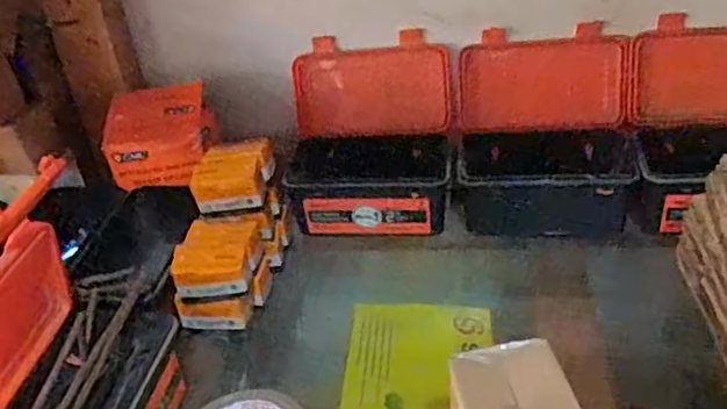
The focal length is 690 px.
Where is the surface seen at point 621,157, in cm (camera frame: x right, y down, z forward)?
(21.7, -4.0, 58.0)

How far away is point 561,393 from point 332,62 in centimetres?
37.0

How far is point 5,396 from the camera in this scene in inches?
16.14

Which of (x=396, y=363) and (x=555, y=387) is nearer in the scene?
(x=555, y=387)

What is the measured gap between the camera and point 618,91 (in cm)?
59.7

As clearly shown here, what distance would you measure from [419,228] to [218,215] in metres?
0.172

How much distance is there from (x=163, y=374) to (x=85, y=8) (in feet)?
1.112

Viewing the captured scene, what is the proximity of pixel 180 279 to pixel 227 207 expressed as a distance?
0.069 m

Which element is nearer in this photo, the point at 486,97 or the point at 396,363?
the point at 486,97

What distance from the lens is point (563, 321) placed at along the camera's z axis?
593 millimetres

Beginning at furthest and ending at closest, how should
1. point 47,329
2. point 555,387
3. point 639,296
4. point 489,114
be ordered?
point 489,114 > point 639,296 > point 47,329 > point 555,387

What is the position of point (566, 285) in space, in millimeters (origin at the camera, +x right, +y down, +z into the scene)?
(174, 69, 591)

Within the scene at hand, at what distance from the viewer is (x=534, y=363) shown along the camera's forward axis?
395 millimetres

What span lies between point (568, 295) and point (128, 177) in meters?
0.393

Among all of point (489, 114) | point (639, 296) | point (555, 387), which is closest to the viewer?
point (555, 387)

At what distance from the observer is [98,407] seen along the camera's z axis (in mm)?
423

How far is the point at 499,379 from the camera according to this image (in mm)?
391

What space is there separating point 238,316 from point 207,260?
52mm

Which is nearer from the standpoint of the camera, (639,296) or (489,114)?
(639,296)

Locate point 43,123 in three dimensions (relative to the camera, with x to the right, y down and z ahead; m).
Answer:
(-0.291, -0.073, 0.628)

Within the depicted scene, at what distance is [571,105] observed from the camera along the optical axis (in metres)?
0.609

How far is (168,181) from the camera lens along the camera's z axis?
599 mm

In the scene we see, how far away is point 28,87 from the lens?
0.617 meters
